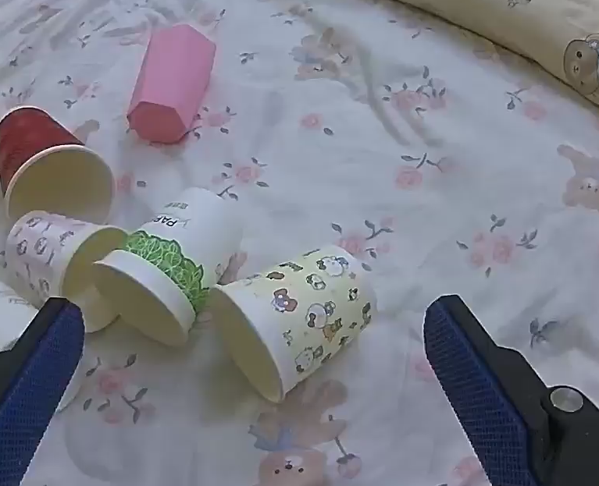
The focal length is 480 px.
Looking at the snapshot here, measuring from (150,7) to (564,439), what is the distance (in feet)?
1.960

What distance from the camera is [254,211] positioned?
342 millimetres

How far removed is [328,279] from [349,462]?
100 mm

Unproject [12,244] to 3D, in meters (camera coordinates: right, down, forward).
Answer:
(-0.186, 0.006, 0.274)

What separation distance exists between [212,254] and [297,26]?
300mm

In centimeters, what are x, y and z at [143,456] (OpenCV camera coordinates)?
(-8.6, 12.7, 24.9)

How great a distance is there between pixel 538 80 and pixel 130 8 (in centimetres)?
47.2

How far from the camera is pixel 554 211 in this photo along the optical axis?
299 millimetres

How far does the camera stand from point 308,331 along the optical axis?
23.0 centimetres

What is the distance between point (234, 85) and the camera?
1.404 ft

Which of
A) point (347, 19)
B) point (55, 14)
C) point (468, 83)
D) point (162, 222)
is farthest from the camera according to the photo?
point (55, 14)

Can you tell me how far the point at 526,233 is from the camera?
0.970 ft

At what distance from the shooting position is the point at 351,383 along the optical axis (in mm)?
265

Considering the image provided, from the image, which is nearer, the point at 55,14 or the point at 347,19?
the point at 347,19

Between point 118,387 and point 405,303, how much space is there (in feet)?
0.605

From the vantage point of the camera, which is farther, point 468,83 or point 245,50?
point 245,50

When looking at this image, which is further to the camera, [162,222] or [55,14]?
[55,14]

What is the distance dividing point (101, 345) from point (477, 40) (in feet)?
1.345

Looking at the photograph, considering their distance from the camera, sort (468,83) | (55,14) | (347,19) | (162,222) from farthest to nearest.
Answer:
(55,14) → (347,19) → (468,83) → (162,222)

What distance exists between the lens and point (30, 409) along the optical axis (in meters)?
0.084

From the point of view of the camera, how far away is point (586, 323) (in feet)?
0.837

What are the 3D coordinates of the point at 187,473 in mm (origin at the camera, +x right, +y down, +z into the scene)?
(-58, 131, 242)

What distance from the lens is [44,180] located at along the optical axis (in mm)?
290
